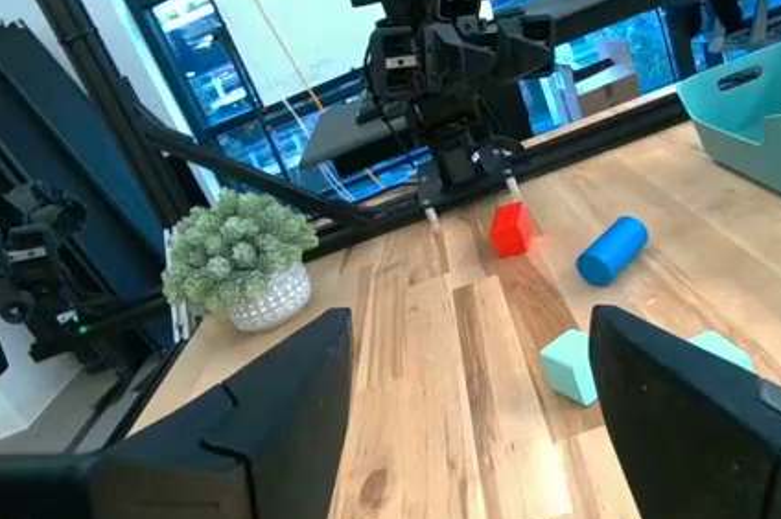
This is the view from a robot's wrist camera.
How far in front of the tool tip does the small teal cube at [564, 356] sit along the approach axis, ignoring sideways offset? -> Around 0.210 meters
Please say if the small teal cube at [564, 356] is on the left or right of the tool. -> Right
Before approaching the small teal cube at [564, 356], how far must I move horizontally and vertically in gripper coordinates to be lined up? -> 0.074 meters to the right and 0.141 meters down
